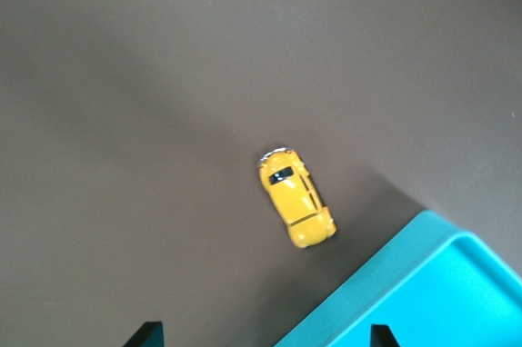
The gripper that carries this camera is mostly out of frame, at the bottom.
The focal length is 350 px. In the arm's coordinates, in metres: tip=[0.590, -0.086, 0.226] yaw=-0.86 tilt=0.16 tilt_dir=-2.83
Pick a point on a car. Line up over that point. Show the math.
Car: at (286, 180)
Going straight down, the gripper lands at: (292, 213)
Offset right in the picture ≈ -0.006 m
Offset up in the picture ≈ 0.033 m
Picture right, in the arm's axes = (cos(yaw), sin(yaw)) = (cos(-0.86), sin(-0.86)) = (0.652, -0.758)
Picture up, in the arm's axes = (-sin(yaw), cos(yaw)) = (0.758, 0.652)
Move = offset right × picture right + offset up × picture up = -0.006 × (0.652, -0.758) + 0.033 × (0.758, 0.652) = (0.021, 0.026) m
Goal = tip + move = (0.590, -0.086) + (0.021, 0.026) = (0.611, -0.060) m
Distance to move = √(0.021² + 0.026²) = 0.033 m
Lined up before the move (within 0.02 m)? 0.033 ≥ 0.02, so no
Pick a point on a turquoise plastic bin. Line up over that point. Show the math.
Turquoise plastic bin: at (464, 316)
Going straight down, the gripper lands at: (292, 213)
Offset right in the picture ≈ 0.198 m
Offset up in the picture ≈ -0.136 m
Picture right, in the arm's axes = (cos(yaw), sin(yaw)) = (cos(-0.86), sin(-0.86)) = (0.652, -0.758)
Picture up, in the arm's axes = (-sin(yaw), cos(yaw)) = (0.758, 0.652)
Move = offset right × picture right + offset up × picture up = 0.198 × (0.652, -0.758) + (-0.136) × (0.758, 0.652) = (0.026, -0.239) m
Goal = tip + move = (0.590, -0.086) + (0.026, -0.239) = (0.616, -0.325) m
Distance to move = √(0.026² + (-0.239)²) = 0.240 m
Lined up before the move (within 0.02 m)? 0.240 ≥ 0.02, so no
